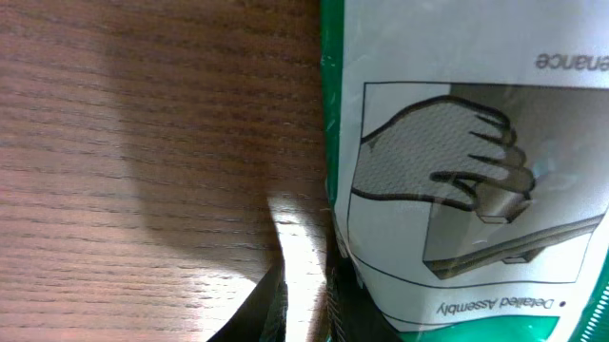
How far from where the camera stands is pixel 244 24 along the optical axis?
2.58 inches

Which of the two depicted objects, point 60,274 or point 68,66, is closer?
point 68,66

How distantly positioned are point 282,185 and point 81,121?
49 mm

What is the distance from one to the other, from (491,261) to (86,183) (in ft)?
0.319

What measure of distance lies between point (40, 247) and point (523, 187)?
11.7cm

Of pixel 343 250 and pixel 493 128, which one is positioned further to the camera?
pixel 343 250

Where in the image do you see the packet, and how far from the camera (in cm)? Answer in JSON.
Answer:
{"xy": [458, 189], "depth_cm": 6.3}

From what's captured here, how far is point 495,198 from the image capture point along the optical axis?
2.44 inches

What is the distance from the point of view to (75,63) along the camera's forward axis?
0.065 m

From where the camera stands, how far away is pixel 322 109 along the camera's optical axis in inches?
2.97

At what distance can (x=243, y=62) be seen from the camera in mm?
69

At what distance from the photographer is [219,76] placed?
6.9cm

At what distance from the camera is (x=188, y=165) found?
77 millimetres

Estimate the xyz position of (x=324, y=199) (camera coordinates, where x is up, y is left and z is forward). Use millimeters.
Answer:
(-8, -5, 85)

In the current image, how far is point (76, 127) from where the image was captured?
7.0cm

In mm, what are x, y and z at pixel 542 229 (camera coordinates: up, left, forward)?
(-12, -49, 63)
